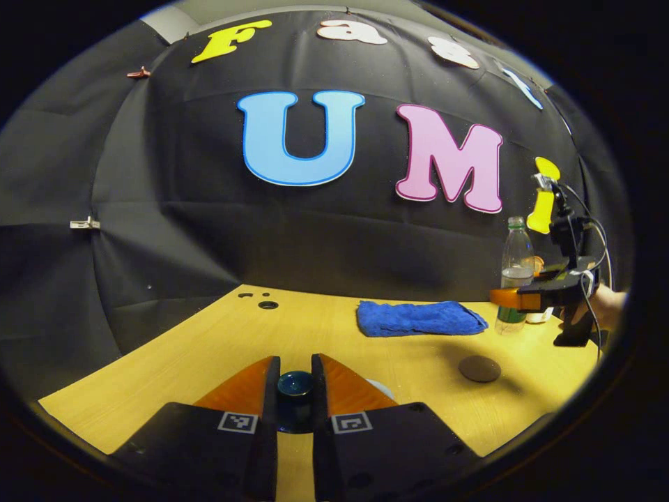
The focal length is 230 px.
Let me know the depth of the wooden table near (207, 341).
about 33.2 cm
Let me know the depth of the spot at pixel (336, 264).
about 62.1 cm
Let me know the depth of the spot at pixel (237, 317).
about 46.4 cm
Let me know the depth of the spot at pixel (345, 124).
about 48.2 cm
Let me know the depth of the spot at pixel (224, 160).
about 51.0 cm
